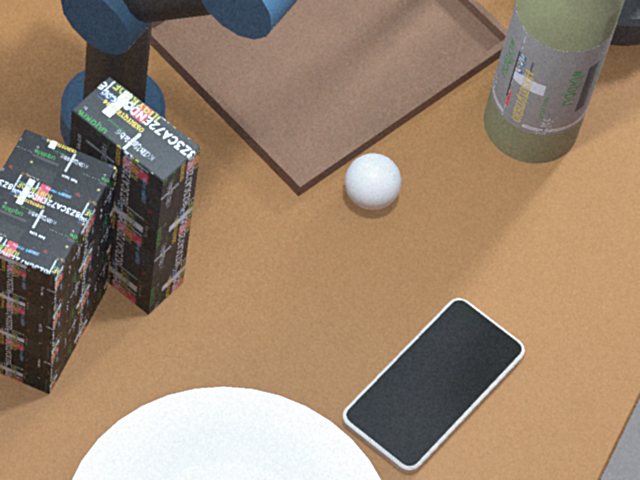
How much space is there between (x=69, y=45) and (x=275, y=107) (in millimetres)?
169

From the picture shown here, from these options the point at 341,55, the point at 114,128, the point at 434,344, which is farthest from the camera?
the point at 341,55

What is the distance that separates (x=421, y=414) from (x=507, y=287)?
0.446ft

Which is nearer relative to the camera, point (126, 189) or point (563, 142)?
point (126, 189)

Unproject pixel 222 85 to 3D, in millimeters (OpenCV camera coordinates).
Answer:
(-76, -121, 2094)

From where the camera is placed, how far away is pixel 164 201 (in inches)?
72.99

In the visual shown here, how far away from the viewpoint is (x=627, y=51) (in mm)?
2158

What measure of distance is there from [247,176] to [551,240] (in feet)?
0.78

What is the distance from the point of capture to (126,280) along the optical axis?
196.8 centimetres

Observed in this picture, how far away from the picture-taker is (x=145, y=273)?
1939 mm

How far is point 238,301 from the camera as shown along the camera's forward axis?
2.00 meters

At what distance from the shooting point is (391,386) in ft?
6.44

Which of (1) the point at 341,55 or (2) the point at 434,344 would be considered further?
(1) the point at 341,55

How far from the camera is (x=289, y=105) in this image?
6.860 feet

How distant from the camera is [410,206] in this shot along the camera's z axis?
2058mm

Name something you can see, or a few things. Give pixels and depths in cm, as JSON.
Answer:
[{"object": "box", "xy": [51, 254], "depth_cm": 180.4}, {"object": "phone", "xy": [433, 385], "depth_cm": 196.9}]

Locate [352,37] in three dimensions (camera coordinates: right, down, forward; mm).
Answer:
(26, -161, 2132)

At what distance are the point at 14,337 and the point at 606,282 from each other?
0.46m
